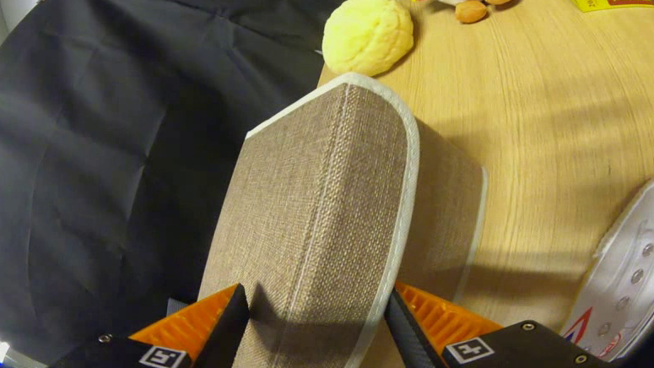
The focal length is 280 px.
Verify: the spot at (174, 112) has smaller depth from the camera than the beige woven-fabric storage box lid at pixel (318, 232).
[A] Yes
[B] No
[B] No
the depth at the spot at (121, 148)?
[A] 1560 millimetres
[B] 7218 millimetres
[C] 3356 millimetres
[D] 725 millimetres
[D] 725 millimetres
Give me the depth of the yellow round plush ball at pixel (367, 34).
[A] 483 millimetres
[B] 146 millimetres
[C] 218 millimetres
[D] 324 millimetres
[D] 324 millimetres
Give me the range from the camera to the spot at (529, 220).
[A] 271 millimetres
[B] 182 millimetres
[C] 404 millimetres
[B] 182 millimetres
